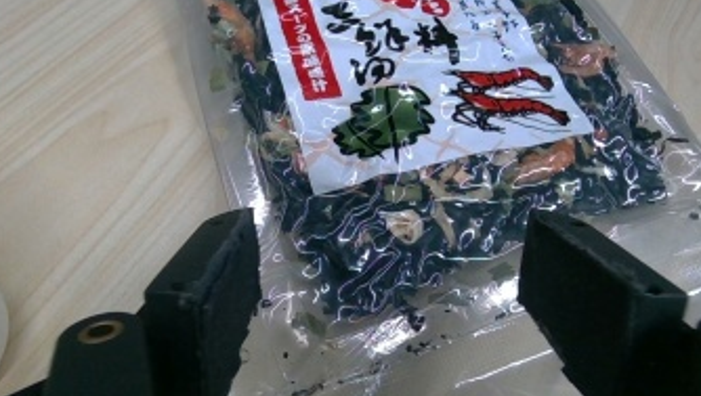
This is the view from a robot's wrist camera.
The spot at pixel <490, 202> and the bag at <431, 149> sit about 25 mm from each other.
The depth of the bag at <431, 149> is 150 mm.
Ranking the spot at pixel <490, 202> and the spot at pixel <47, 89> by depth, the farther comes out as the spot at pixel <47, 89>.
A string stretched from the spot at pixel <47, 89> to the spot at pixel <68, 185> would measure 46 mm.
